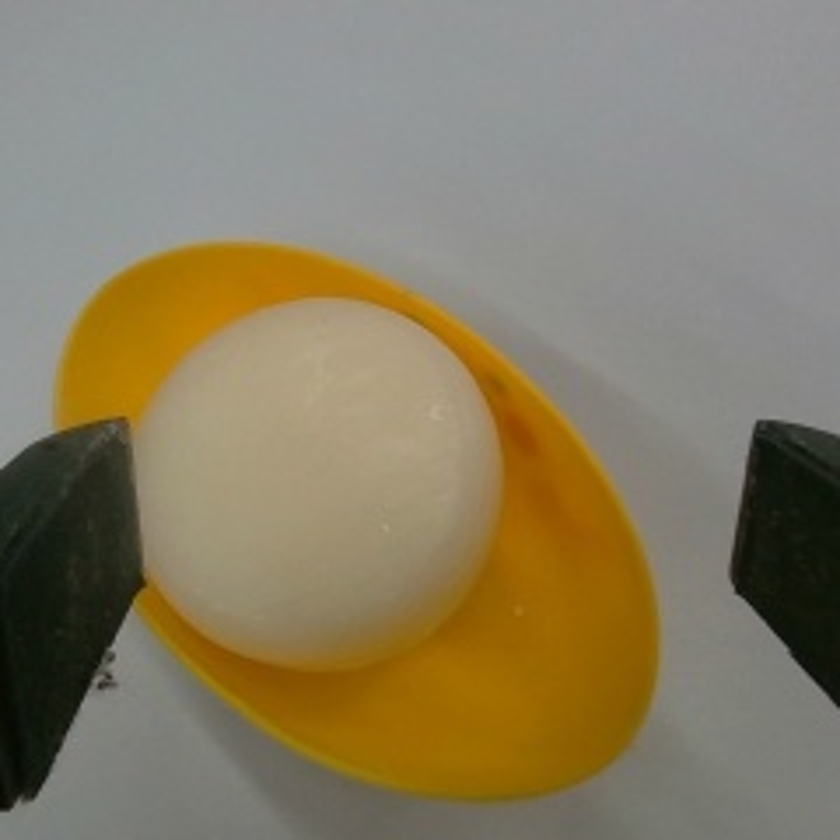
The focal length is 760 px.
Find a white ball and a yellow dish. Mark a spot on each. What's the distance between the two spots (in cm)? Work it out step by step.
White ball: at (320, 453), depth ≈ 12.5 cm
Yellow dish: at (498, 712), depth ≈ 13.3 cm
Difference in the image plane ≈ 5.5 cm
Depth difference = 13.3 − 12.5 = 0.8 cm
Distance = √(difference in the image plane² + depth difference²) = √(5.5² + 0.8²) = 5.6 cm
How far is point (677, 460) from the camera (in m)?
0.178
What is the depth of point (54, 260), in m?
0.240
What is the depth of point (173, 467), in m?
0.130
